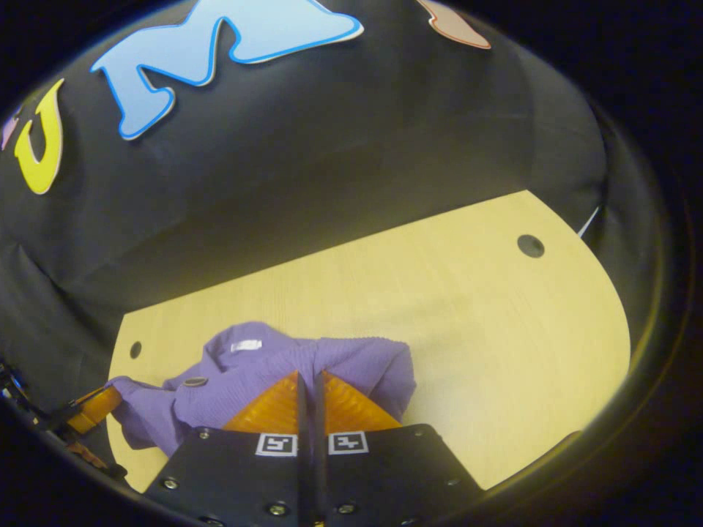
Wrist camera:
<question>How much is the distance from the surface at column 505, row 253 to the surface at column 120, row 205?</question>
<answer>approx 70.8 centimetres</answer>
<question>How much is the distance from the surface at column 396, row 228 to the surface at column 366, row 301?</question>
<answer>approx 18.7 centimetres</answer>
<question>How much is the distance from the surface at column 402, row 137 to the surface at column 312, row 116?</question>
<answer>approx 14.1 centimetres</answer>
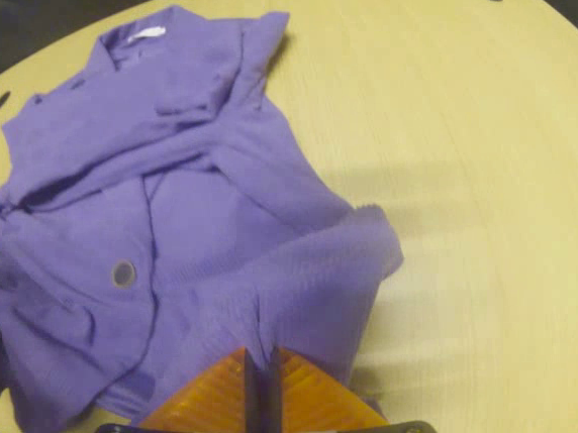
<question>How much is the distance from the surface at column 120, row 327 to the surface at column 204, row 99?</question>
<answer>approx 21.2 centimetres</answer>
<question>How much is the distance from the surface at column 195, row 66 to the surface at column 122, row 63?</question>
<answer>approx 16.4 centimetres</answer>
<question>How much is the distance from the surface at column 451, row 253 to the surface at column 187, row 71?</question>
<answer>approx 28.6 centimetres</answer>
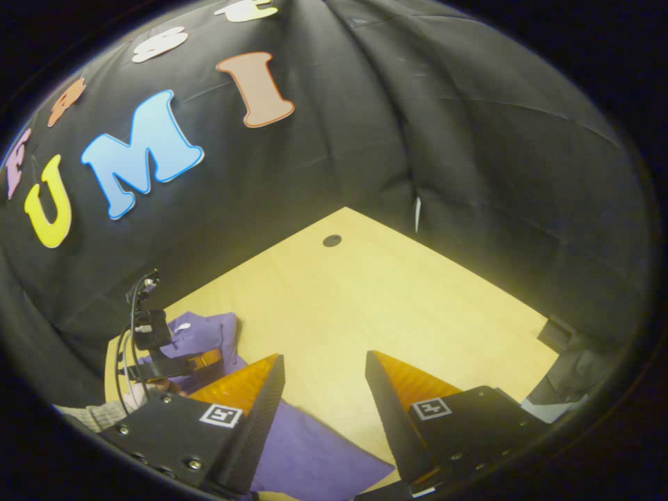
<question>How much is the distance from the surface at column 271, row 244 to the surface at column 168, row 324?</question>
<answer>approx 45.5 centimetres</answer>
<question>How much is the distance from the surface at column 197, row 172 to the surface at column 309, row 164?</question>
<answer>approx 34.9 centimetres</answer>
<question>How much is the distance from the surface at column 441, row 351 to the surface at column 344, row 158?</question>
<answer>approx 67.7 centimetres</answer>
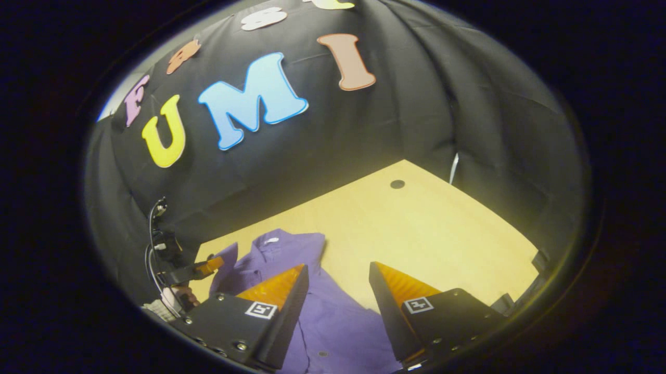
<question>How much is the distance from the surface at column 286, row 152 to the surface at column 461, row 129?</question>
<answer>approx 74.9 centimetres</answer>
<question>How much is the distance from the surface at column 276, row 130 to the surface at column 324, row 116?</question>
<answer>approx 18.2 centimetres</answer>
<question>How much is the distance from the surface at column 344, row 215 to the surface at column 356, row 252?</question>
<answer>approx 17.5 centimetres</answer>
